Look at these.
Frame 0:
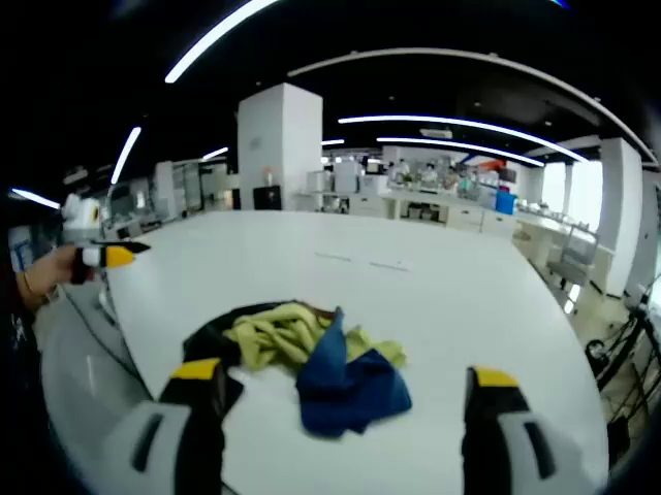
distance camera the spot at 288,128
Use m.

The camera is 2.53 metres from the spot at 288,128.

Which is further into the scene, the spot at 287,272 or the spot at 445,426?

The spot at 287,272 is deeper.

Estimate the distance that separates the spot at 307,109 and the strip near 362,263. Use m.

Approximately 3.31 metres.

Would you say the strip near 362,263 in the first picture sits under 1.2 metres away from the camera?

yes

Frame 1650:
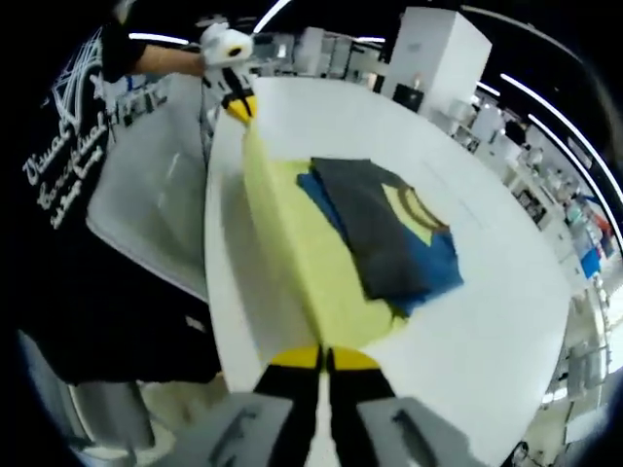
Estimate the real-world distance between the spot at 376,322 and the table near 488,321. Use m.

About 0.22 metres.

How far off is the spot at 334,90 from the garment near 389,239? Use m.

Roughly 1.19 metres.

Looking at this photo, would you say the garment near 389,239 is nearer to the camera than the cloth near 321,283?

no

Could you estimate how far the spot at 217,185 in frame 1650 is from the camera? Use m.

The spot at 217,185 in frame 1650 sits about 0.32 metres away.

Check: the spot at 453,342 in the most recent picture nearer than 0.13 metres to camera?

no

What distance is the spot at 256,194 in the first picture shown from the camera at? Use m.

2.67 metres or so.

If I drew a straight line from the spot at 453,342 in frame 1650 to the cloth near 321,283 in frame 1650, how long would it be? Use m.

Around 0.20 metres.

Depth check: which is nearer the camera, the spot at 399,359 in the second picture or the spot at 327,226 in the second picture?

Looks like the spot at 399,359 in the second picture.

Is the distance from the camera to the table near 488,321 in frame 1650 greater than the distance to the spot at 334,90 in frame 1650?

no

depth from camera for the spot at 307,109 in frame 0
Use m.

It's roughly 2.75 metres from the lens.

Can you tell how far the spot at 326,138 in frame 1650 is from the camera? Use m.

I'd estimate 0.49 metres.

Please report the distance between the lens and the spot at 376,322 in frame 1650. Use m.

Maybe 0.22 metres.

